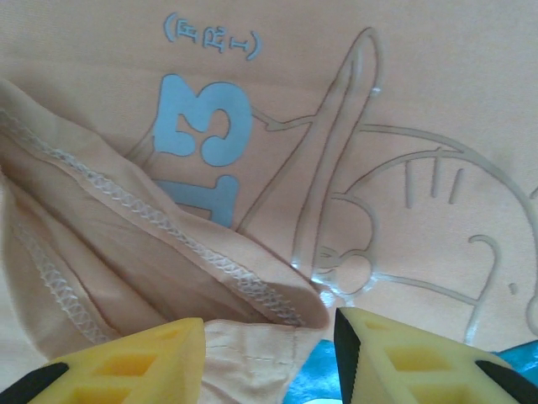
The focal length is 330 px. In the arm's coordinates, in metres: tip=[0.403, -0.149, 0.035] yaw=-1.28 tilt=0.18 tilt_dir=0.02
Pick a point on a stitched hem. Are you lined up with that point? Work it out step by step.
Stitched hem: pixel (168, 227)
Going straight down, the gripper lands at: (266, 291)
Error right in the image ~ -0.031 m
Error up in the image ~ 0.023 m
Image right, in the arm's axes = (cos(yaw), sin(yaw)) = (cos(-1.28), sin(-1.28)) = (0.287, -0.958)
Image up, in the arm's axes = (-sin(yaw), cos(yaw)) = (0.958, 0.287)
Move = error right * image right + error up * image up = -0.031 * (0.287, -0.958) + 0.023 * (0.958, 0.287) = (0.013, 0.036) m
Goal = tip + move = (0.403, -0.149) + (0.013, 0.036) = (0.416, -0.113) m
Length of the move = sqrt(0.013**2 + 0.036**2) = 0.038 m
Lined up (within 0.02 m)? 0.038 >= 0.02, so no
